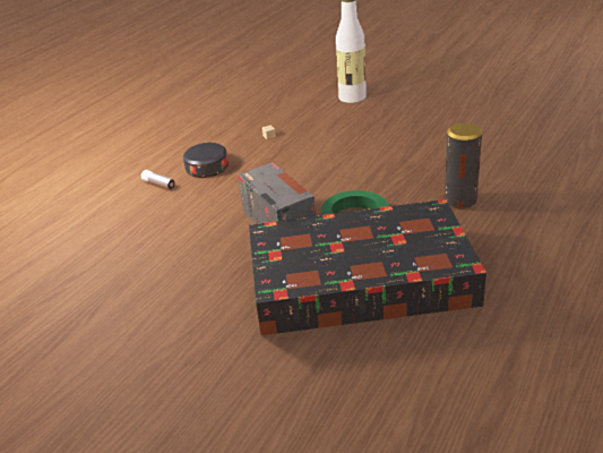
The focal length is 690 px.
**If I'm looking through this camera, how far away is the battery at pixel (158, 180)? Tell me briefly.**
It's roughly 1.285 m from the lens.

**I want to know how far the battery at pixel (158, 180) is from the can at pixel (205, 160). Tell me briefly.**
Roughly 0.095 m in a straight line.

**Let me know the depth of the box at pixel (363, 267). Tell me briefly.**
I'd say 0.952 m.

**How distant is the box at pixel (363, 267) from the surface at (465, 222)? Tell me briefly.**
Looks like 0.256 m.

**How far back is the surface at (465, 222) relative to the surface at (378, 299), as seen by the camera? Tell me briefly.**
Depth difference is 0.196 m.

